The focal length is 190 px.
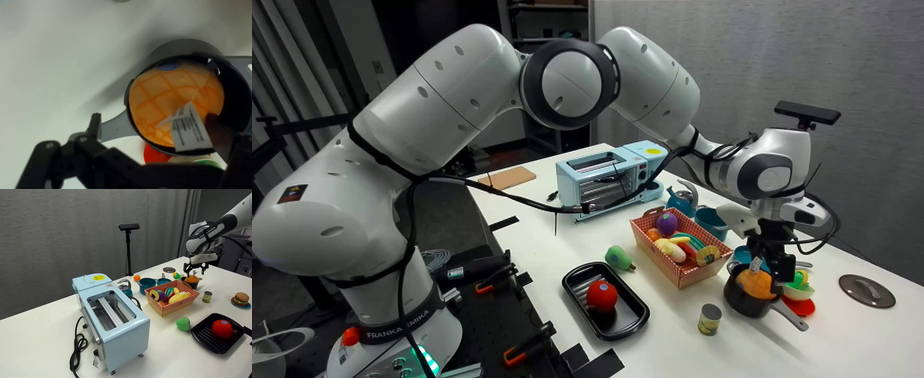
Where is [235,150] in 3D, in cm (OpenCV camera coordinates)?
(5.5, 2.8, 10.0)

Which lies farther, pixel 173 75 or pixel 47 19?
pixel 47 19

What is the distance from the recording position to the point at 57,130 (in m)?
0.333

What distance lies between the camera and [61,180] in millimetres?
110

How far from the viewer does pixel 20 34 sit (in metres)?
0.278

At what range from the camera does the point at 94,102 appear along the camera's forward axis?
11.85 inches

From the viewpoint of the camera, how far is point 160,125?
0.523ft

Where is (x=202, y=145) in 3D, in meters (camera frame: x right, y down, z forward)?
(0.044, 0.029, 0.114)

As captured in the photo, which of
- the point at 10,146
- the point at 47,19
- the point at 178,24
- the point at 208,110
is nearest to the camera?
the point at 208,110

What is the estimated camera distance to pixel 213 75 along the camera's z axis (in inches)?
7.01

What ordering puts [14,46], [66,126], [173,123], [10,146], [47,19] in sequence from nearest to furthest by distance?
1. [173,123]
2. [47,19]
3. [14,46]
4. [66,126]
5. [10,146]

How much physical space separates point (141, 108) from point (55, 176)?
0.293ft

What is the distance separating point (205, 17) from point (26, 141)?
357 millimetres

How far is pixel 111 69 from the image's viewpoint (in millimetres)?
277

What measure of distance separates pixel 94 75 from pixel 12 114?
0.176m

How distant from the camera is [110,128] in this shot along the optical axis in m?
0.231

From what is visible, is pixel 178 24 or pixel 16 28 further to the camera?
pixel 16 28

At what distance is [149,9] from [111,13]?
0.049 metres

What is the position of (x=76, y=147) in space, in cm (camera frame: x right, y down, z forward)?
(-2.9, 3.0, 10.9)

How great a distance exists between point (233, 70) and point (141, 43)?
0.124 metres

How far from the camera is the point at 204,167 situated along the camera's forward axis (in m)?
0.097

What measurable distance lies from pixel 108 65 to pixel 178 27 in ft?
0.342

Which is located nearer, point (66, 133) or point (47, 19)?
point (47, 19)
